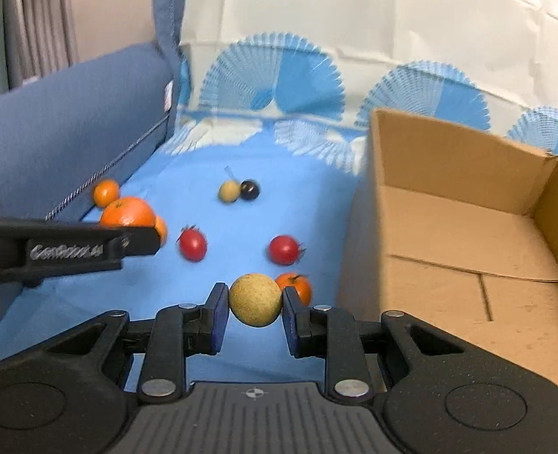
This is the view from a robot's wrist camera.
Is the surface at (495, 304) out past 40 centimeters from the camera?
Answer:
No
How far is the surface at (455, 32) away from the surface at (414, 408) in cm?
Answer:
Estimated: 64.2 centimeters.
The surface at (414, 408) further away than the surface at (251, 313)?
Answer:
No
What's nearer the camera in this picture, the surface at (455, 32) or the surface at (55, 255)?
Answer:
Should be the surface at (55, 255).
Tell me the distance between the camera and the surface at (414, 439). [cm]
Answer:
I'd estimate 4.3 centimeters.
